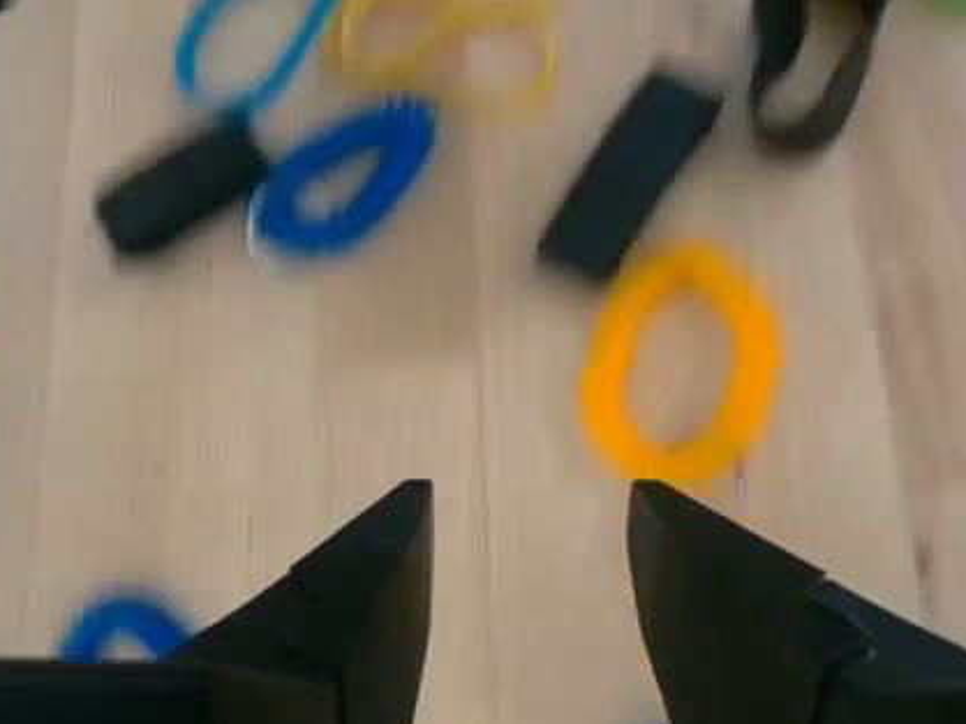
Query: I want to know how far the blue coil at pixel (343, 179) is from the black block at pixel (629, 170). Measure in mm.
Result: 84
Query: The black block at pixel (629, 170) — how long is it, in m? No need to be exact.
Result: 0.05
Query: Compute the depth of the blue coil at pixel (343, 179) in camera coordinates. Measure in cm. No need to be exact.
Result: 22
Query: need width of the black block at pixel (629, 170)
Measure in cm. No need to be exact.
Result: 2
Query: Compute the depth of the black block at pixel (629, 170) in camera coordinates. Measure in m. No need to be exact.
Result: 0.18
